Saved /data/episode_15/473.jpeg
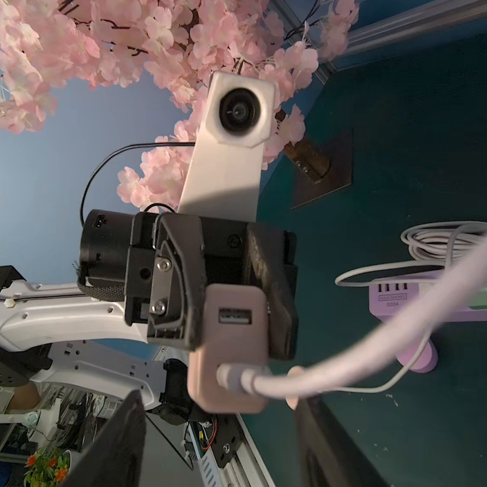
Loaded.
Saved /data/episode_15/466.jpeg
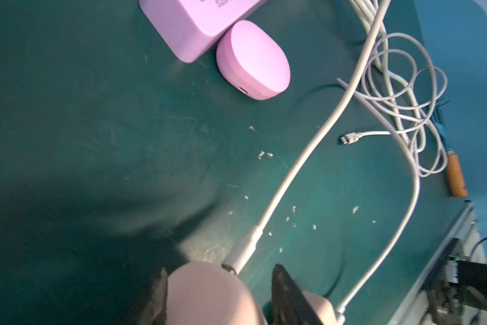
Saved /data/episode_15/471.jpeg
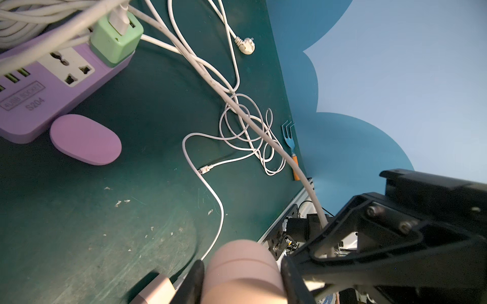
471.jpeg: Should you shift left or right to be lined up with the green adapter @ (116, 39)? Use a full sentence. Relative to my fingers, the green adapter @ (116, 39) is on my left.
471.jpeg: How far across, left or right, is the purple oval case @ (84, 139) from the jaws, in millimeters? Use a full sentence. For the fingers to line up with the purple oval case @ (84, 139), the hand should shift 161mm left.
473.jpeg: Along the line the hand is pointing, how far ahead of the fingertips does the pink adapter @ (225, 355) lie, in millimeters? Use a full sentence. Counting only the direction the gripper points, the pink adapter @ (225, 355) is ahead of the jaw tips by 19mm.
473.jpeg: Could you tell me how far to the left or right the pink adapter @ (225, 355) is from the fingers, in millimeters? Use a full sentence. The left/right gap between the gripper fingers and the pink adapter @ (225, 355) measures 3mm right.
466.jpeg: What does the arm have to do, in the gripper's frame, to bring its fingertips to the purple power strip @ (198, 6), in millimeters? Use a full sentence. To land the fingertips on the purple power strip @ (198, 6), translate the gripper 12mm left, 97mm up and 78mm forward.
